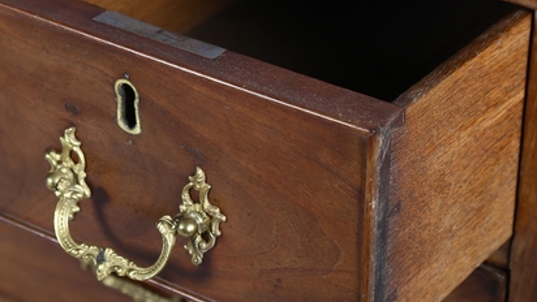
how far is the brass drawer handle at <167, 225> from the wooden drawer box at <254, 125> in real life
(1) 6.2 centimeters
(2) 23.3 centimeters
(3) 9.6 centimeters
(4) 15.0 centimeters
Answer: 3
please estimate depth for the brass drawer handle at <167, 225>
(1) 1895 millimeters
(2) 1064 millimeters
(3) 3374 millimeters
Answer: 2
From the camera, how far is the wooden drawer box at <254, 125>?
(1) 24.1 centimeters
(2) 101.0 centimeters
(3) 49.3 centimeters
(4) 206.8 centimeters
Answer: 2
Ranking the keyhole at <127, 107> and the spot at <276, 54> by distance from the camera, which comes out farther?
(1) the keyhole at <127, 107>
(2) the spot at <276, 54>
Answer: 2
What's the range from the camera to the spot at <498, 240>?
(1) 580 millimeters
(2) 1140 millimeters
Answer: 2
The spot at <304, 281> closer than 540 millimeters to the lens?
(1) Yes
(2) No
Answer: 2
